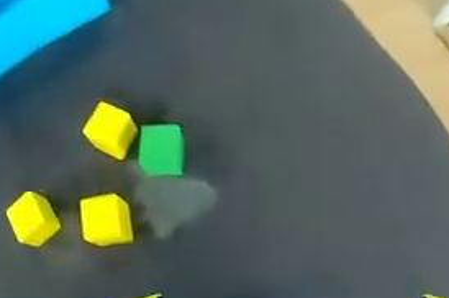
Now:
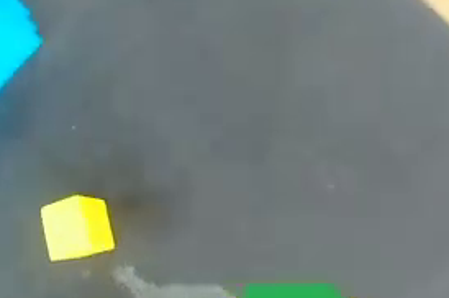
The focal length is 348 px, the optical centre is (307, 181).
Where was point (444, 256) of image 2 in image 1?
[364, 188]
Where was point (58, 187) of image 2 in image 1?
[102, 102]
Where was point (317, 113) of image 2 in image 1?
[289, 87]
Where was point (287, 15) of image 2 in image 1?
[281, 30]
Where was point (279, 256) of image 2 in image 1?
[249, 165]
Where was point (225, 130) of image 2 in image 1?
[230, 86]
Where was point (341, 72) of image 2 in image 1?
[309, 67]
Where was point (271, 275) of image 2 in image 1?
[241, 177]
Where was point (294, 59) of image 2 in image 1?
[281, 55]
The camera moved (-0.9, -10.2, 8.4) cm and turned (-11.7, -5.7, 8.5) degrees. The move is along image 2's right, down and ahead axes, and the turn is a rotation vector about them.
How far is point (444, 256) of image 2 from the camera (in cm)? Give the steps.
Same point in image 1: (364, 188)
Lens distortion: too large to triangulate
Depth by eye ~ 18.4 cm
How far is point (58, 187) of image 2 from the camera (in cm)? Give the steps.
Same point in image 1: (102, 102)
Lens distortion: too large to triangulate
Depth by eye ~ 17.9 cm
